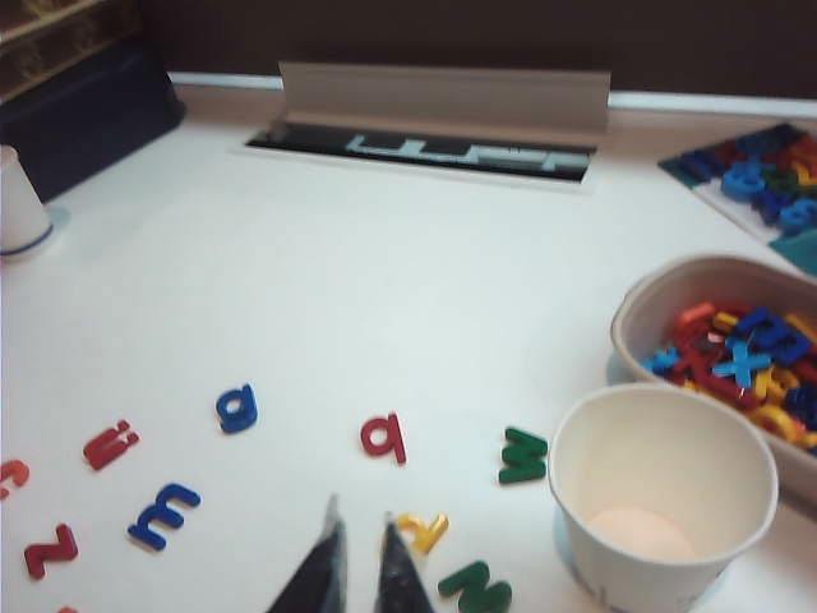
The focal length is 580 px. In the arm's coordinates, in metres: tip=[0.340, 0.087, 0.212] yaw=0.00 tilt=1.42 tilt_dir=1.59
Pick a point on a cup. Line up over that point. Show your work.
Cup: at (664, 498)
Spot straight below the gripper: below the picture
Offset right in the picture ≈ 0.096 m
Offset up in the picture ≈ 0.097 m
Picture right, in the arm's axes = (cos(yaw), sin(yaw)) = (cos(0.00), sin(0.00)) = (1.000, 0.000)
Picture up, in the arm's axes = (-sin(yaw), cos(yaw)) = (0.000, 1.000)
Move = offset right × picture right + offset up × picture up = 0.096 × (1.000, 0.000) + 0.097 × (0.000, 1.000) = (0.096, 0.097) m
Target = tip + move = (0.340, 0.087) + (0.096, 0.097) = (0.436, 0.184) m
Length of the move = √(0.096² + 0.097²) = 0.136 m
Lined up to begin with (within 0.02 m)? 0.136 ≥ 0.02, so no
